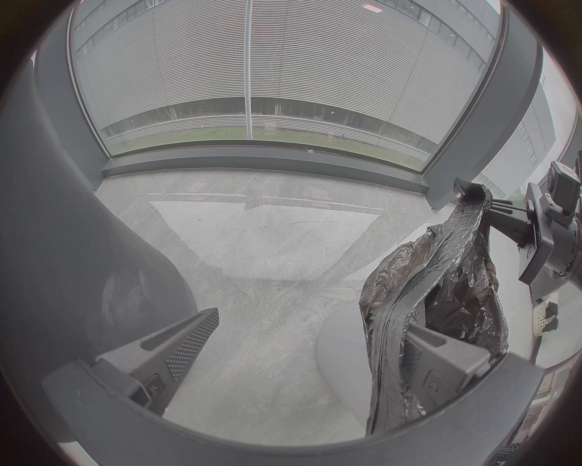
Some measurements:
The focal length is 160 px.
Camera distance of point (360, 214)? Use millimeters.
425 mm
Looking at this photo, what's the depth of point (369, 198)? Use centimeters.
46.2 cm
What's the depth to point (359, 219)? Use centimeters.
41.4 cm
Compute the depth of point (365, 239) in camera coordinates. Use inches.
15.2 in
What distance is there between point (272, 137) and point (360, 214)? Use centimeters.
36.1 cm
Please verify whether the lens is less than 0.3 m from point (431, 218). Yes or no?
No
